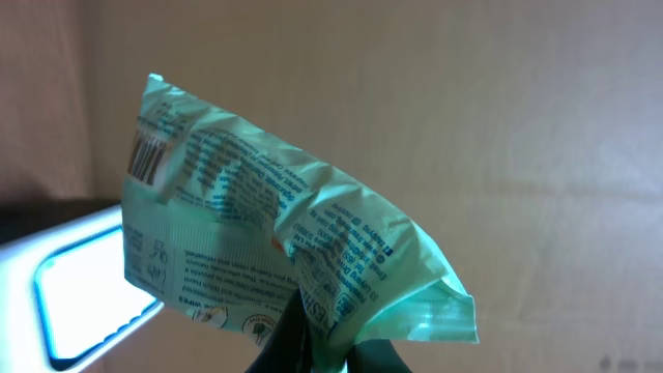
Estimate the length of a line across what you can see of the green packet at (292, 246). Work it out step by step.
Real span ≈ 5.4 cm
Edge pixels: (246, 334), (334, 168)
Span in the image = √((334 − 246)² + (334 − 168)²) = 188 px
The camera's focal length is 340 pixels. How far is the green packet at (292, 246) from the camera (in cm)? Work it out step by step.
Depth = focal length × real span / span in the image = 340 × 5.4 / 188 = 9.8 cm
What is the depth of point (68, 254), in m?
0.171
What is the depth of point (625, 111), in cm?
29.8
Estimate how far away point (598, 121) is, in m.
0.301
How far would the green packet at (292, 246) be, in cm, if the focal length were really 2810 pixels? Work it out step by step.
Depth = focal length × real span / span in the image = 2810 × 5.4 / 188 = 80.7 cm
